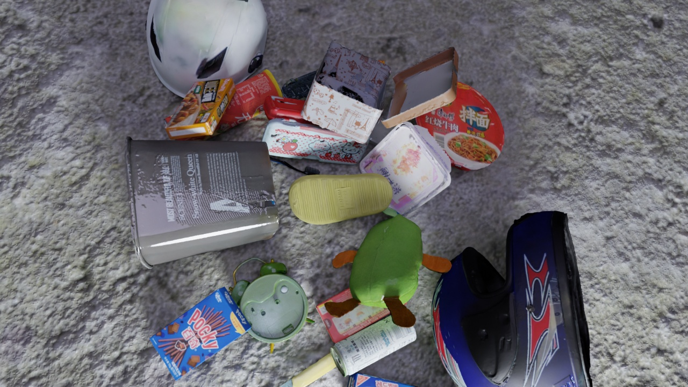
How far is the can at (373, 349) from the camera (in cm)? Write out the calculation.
Edge pixels: (336, 366), (413, 326)
Physical size parallel to the image plane ~ 15.0 cm
Apparent size = sqrt((413 - 336)**2 + (366 - 326)**2) = 87 px
Focal length ~ 490 px
Depth = focal length * physical size / apparent size = 490 * 15.0 / 87 = 84.5 cm
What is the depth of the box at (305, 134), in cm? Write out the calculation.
Edge pixels: (263, 133), (367, 145)
Physical size parallel to the image plane ~ 19.5 cm
Apparent size = sqrt((367 - 263)**2 + (145 - 133)**2) = 105 px
Depth = focal length * physical size / apparent size = 490 * 19.5 / 105 = 91.0 cm
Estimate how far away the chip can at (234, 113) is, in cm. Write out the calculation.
Edge pixels: (170, 138), (276, 81)
Physical size parallel to the image plane ~ 22.5 cm
Apparent size = sqrt((276 - 170)**2 + (138 - 81)**2) = 120 px
Depth = focal length * physical size / apparent size = 490 * 22.5 / 120 = 91.9 cm
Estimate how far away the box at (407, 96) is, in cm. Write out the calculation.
Edge pixels: (309, 91), (456, 96)
Physical size parallel to the image plane ~ 26.2 cm
Apparent size = sqrt((456 - 309)**2 + (96 - 91)**2) = 147 px
Depth = focal length * physical size / apparent size = 490 * 26.2 / 147 = 87.3 cm
